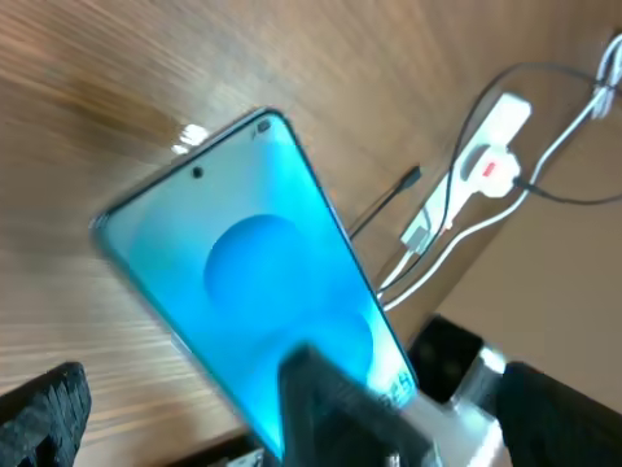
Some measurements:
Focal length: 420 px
Between the spot at pixel (556,393) and the spot at pixel (471,65), the more distant from the lens is the spot at pixel (471,65).
When the spot at pixel (380,419) and the spot at pixel (522,30) are compared by distance to the camera, the closer is the spot at pixel (380,419).
The actual distance between the spot at pixel (380,419) and the spot at pixel (471,65) is close to 32.9 centimeters.
The nearer to the camera, of the spot at pixel (56,280) and the spot at pixel (322,239), is the spot at pixel (322,239).
By my estimate, the spot at pixel (358,149) is 33.7 centimeters from the camera.
